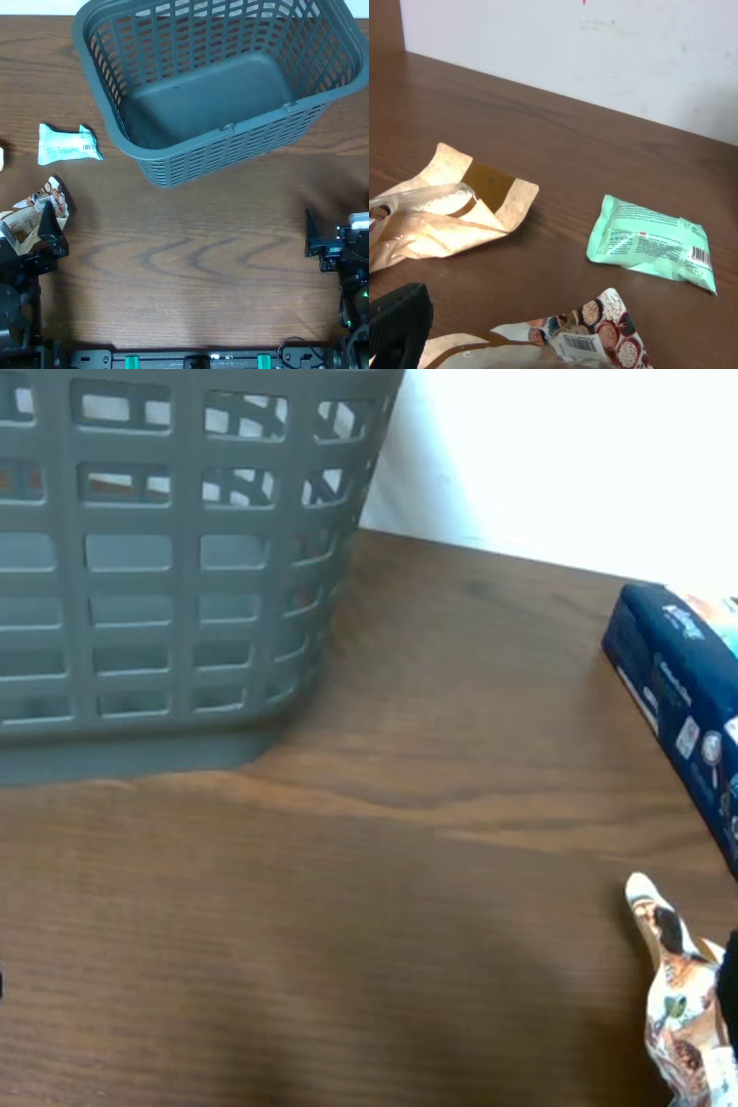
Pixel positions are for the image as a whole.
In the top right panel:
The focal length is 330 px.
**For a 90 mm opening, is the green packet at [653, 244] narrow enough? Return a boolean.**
true

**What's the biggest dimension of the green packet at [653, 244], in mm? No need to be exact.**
roughly 110 mm

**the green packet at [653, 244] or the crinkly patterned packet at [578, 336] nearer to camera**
the crinkly patterned packet

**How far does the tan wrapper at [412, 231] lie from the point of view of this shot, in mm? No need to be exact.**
roughly 271 mm

